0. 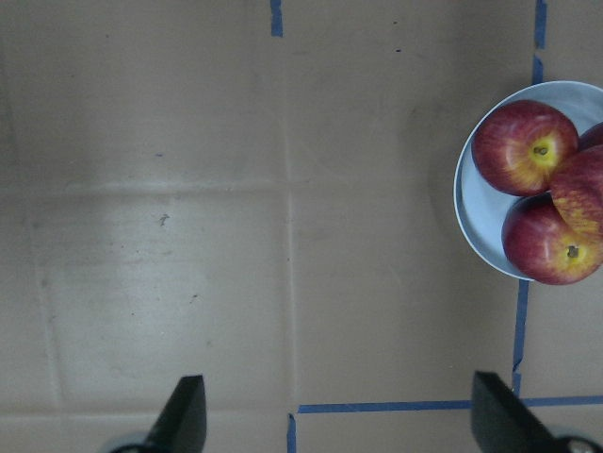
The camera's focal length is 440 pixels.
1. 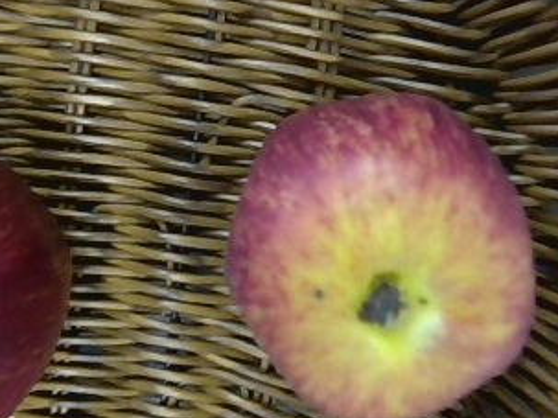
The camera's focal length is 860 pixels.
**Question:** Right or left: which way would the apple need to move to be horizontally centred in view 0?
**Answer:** Left

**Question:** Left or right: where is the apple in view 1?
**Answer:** Right

